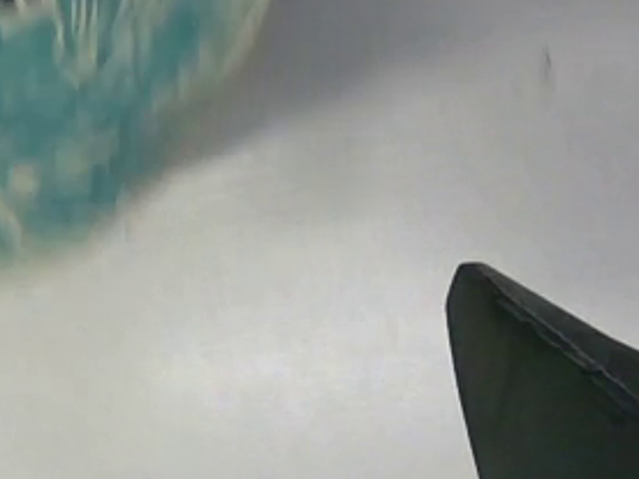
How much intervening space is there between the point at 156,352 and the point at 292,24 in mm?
103

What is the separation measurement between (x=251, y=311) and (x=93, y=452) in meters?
0.076

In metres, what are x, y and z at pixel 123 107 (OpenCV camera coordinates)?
(-0.040, -0.027, 0.182)

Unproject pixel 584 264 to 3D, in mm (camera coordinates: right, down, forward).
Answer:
(61, 6, 220)

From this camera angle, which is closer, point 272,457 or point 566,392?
point 566,392

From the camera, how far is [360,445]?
25.4cm

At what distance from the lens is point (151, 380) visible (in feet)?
0.860

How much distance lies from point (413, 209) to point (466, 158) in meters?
0.018

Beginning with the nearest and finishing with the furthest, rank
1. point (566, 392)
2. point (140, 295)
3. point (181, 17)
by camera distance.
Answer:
1. point (566, 392)
2. point (181, 17)
3. point (140, 295)

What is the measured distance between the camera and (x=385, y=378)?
0.244m

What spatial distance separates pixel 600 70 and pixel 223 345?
0.120 meters

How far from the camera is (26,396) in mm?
276

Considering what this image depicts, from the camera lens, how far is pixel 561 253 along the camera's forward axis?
220 millimetres

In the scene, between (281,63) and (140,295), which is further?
(140,295)

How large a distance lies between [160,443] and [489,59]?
147 mm

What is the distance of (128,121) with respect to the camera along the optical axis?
182 mm

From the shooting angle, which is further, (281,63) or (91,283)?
(91,283)

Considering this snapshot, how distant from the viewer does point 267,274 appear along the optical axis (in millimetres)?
240

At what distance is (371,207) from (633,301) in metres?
0.064

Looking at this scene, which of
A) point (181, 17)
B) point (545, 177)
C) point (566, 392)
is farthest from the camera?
point (545, 177)

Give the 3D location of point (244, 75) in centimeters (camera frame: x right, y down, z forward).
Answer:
(-1.9, -4.0, 22.0)

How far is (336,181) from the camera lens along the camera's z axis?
0.225 metres

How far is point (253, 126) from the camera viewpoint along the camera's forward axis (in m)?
0.224
